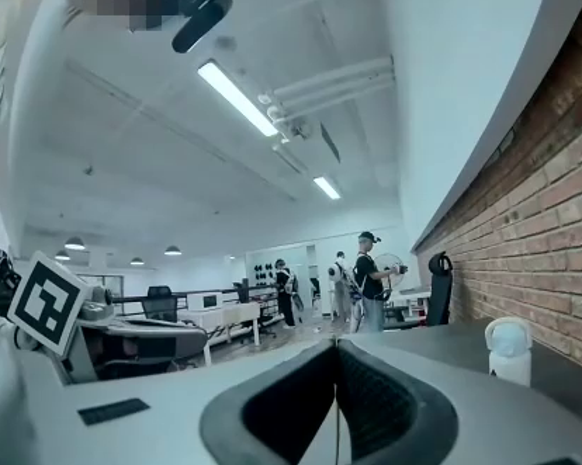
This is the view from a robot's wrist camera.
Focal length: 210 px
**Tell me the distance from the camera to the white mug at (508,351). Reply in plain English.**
Roughly 0.22 m from the viewpoint.

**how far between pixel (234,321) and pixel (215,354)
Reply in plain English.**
About 0.65 m, straight-line.

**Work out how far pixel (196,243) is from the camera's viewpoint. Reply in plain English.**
Somewhere near 5.76 m.

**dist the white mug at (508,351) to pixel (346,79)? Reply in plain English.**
Roughly 2.27 m.

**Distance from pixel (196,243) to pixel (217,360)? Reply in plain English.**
It's about 3.56 m.

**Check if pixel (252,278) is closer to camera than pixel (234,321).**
No.

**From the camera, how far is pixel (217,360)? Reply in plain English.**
2.89 m from the camera.

